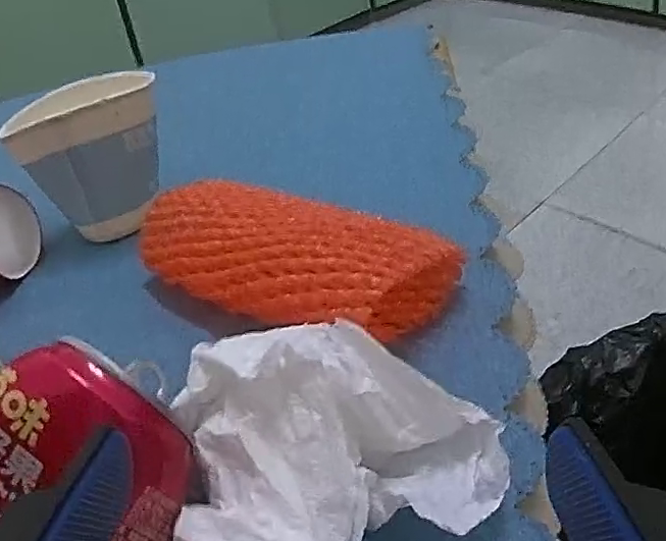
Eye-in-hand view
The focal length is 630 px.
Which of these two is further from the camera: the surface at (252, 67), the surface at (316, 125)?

the surface at (252, 67)

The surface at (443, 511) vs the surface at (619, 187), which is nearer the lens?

the surface at (443, 511)

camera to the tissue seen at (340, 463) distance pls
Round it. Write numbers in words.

fifteen centimetres

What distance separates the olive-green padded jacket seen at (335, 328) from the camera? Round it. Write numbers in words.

not in frame

